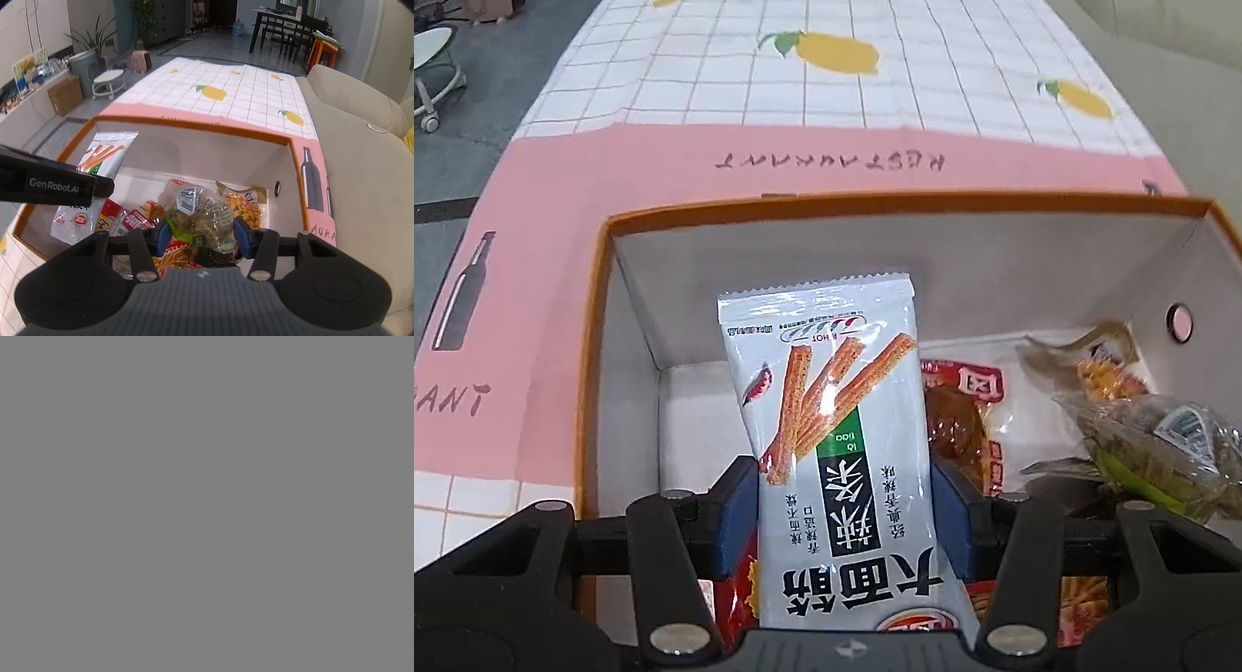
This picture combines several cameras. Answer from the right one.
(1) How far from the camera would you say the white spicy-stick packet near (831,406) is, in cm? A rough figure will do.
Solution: About 16 centimetres.
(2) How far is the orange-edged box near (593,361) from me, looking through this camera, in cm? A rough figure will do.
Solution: About 18 centimetres.
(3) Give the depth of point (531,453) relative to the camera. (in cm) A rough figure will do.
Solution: About 27 centimetres.
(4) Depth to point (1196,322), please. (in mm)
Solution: About 267 millimetres.
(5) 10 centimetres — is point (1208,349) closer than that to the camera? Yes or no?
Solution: No.
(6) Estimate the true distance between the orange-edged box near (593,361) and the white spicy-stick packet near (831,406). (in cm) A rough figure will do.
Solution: About 8 centimetres.
